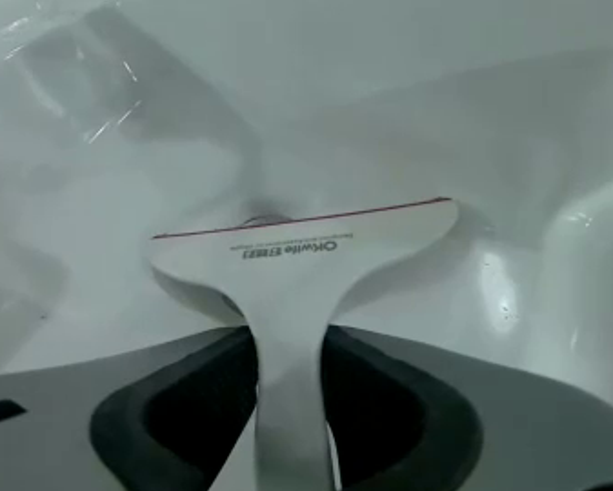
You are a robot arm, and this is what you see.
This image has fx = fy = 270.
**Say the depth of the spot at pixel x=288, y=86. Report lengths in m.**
0.130 meters

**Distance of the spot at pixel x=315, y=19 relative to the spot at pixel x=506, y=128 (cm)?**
9.8 centimeters

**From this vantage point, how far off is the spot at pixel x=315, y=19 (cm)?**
9.6 centimeters

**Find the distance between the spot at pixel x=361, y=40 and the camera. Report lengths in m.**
0.096 meters

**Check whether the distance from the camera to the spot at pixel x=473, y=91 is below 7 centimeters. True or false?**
false

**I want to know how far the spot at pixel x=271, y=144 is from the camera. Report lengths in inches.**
6.1 inches

